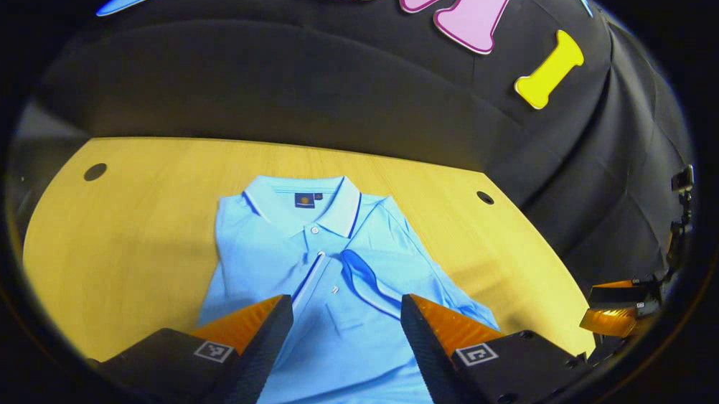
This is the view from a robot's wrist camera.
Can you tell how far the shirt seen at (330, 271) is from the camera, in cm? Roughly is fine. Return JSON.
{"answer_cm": 22}
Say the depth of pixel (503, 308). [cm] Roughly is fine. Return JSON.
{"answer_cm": 24}
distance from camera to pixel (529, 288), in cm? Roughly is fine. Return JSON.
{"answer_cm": 28}
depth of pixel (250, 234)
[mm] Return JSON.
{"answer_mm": 242}
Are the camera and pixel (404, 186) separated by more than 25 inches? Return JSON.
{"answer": false}
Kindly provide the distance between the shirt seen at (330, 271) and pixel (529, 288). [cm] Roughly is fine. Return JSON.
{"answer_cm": 33}
